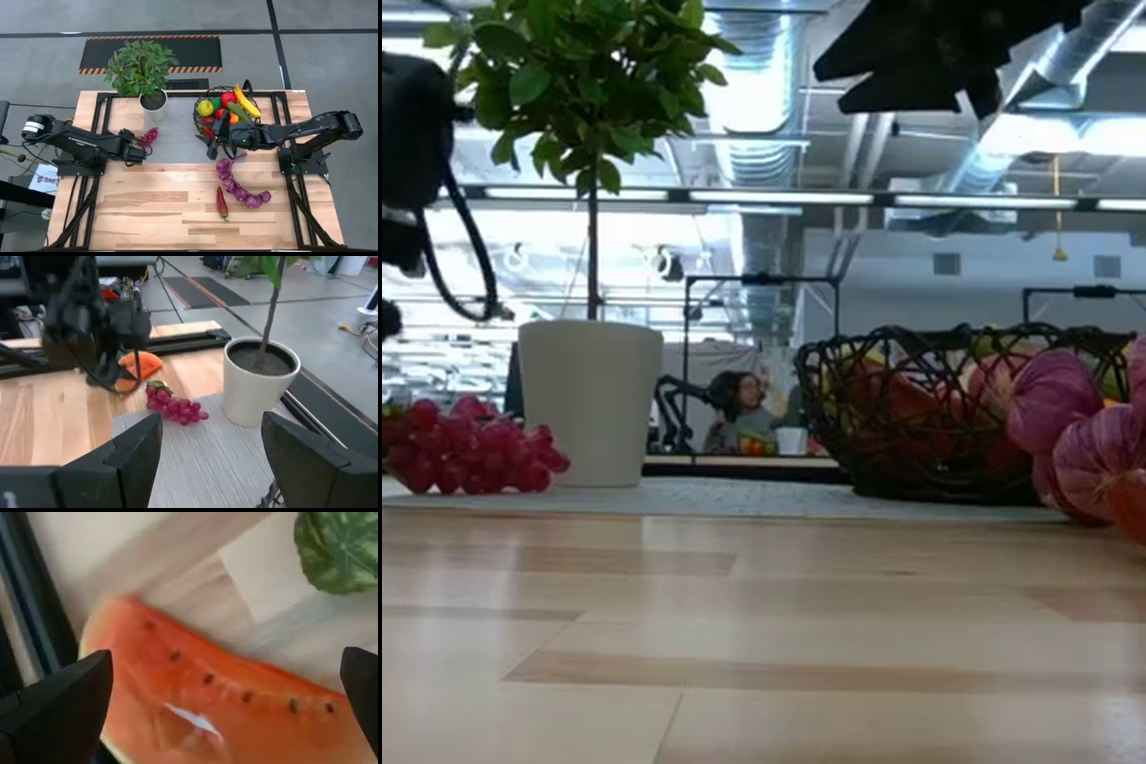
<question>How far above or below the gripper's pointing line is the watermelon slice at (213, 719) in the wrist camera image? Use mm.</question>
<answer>Down by 41mm.</answer>
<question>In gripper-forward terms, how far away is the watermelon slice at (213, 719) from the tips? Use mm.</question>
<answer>25mm.</answer>
